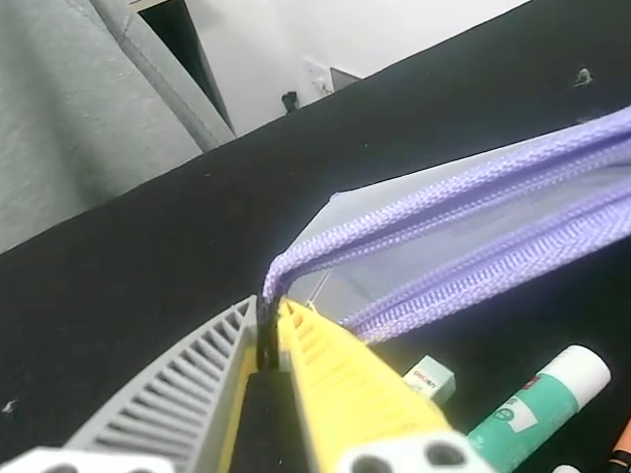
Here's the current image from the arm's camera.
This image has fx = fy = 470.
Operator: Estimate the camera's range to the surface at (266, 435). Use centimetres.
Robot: Maybe 22.7 centimeters.
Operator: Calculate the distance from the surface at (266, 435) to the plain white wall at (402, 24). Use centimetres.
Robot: My estimate is 109.4 centimeters.
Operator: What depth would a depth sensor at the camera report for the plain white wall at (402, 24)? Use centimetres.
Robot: Its depth is about 111.5 centimeters.
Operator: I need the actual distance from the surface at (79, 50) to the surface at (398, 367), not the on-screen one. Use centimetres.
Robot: Roughly 48.6 centimeters.
